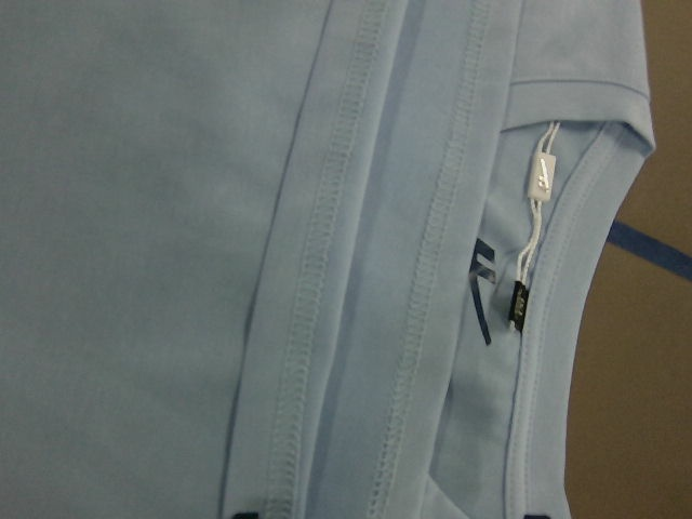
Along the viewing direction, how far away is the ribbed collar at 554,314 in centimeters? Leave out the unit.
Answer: 18.5
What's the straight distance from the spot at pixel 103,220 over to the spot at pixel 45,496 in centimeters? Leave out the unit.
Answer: 7.8
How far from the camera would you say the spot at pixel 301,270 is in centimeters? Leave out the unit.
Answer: 16.1
